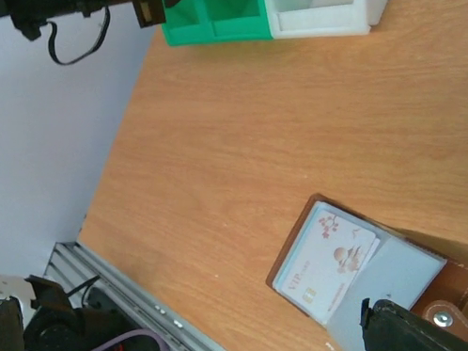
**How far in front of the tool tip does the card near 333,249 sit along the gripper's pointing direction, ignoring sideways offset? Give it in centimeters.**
19.8 cm.

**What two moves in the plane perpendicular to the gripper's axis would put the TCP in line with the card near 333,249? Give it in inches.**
You'd move 4.9 in right and 4.6 in down.

